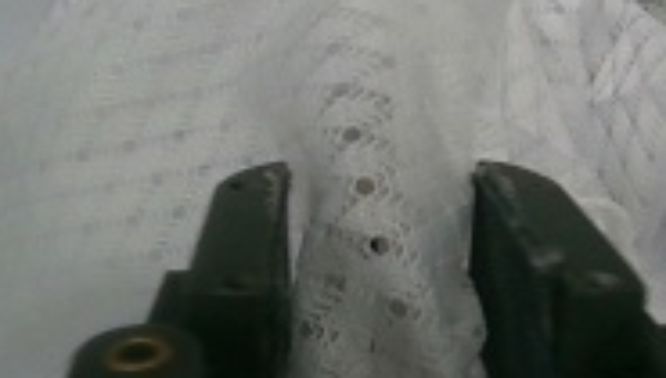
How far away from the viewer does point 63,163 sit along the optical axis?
0.151 m

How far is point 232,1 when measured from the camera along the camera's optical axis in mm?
149

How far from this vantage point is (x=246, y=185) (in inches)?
3.91

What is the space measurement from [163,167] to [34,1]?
119 millimetres

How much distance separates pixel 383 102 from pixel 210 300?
4.8 cm

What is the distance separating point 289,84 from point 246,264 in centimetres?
5.2

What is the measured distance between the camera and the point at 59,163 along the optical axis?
0.495 ft

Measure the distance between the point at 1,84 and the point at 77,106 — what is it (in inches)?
0.77

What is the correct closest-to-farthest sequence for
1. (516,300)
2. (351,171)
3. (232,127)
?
(516,300), (351,171), (232,127)

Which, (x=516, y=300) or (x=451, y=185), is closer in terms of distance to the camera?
(x=516, y=300)

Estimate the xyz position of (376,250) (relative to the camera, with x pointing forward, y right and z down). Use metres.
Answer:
(0.100, 0.006, 0.008)

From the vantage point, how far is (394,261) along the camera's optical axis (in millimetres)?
99

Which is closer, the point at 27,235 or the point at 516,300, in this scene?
the point at 516,300

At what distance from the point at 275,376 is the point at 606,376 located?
0.032 m

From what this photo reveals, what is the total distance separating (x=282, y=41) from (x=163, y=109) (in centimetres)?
2.8

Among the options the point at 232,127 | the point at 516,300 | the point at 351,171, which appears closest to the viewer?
the point at 516,300

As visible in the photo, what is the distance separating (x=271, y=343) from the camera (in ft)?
0.256

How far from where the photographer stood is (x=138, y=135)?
148mm

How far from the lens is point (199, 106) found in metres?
0.144

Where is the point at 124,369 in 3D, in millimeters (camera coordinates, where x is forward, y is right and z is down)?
(69, -18, 16)

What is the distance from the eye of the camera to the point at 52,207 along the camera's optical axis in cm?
15.0

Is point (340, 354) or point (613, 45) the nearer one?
point (340, 354)

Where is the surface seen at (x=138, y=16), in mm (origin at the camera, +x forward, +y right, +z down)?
(156, -39, -34)
